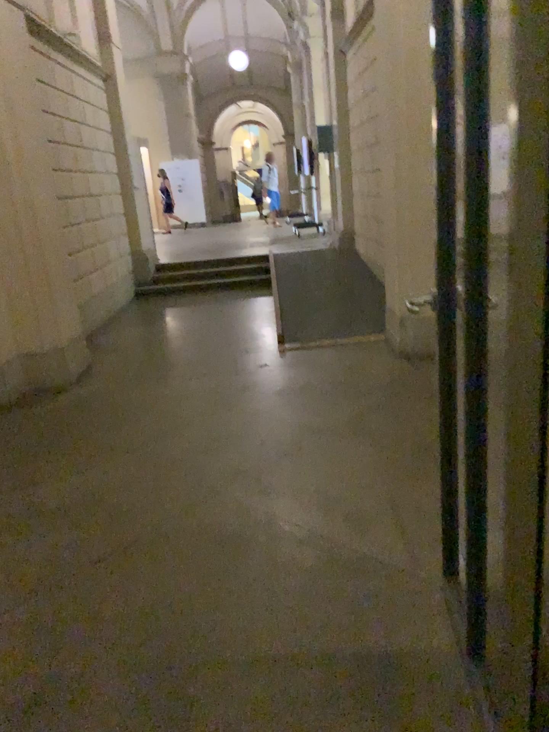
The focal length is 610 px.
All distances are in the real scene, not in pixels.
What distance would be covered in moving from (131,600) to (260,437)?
1448 mm

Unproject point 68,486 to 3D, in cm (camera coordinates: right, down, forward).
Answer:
(-106, 67, 316)

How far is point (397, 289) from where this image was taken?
4.82 meters

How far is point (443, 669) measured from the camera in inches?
69.0

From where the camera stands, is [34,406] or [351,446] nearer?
[351,446]

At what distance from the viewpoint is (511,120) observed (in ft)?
3.26

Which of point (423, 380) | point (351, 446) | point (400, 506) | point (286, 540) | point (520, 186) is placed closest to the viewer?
point (520, 186)

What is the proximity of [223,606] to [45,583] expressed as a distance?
2.47ft

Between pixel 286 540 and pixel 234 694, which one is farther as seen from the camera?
pixel 286 540

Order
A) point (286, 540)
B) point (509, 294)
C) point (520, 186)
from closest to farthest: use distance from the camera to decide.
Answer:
point (520, 186) → point (509, 294) → point (286, 540)

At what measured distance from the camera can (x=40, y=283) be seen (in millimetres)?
4848

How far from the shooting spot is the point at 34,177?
464 centimetres

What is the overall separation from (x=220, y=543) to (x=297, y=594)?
1.59ft

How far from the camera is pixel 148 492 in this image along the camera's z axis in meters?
3.02

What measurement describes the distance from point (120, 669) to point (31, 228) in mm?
3615

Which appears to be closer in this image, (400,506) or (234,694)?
(234,694)

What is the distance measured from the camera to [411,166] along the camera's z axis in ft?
14.5

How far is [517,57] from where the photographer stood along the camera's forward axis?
975 millimetres

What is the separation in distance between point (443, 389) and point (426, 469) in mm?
1162

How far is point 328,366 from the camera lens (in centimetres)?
469

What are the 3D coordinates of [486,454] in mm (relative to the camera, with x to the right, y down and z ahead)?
(420, 191, 1199)

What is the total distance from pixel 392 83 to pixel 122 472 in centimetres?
341

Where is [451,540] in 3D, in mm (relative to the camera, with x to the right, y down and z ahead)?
(550, 562, 1869)
